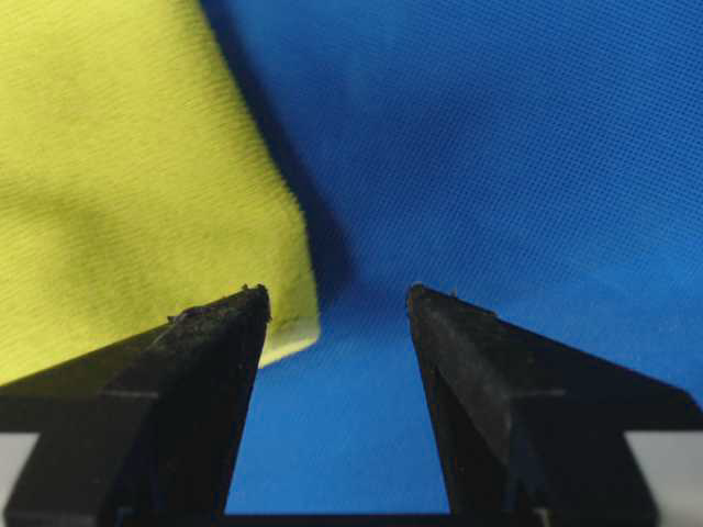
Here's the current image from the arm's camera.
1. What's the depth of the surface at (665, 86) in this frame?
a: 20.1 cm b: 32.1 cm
a
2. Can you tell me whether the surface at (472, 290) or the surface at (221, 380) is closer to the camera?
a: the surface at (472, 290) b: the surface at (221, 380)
b
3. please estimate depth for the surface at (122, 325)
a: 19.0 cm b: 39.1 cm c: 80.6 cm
a
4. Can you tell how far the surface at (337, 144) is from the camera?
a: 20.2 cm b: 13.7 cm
a
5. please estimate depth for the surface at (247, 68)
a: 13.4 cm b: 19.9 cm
b
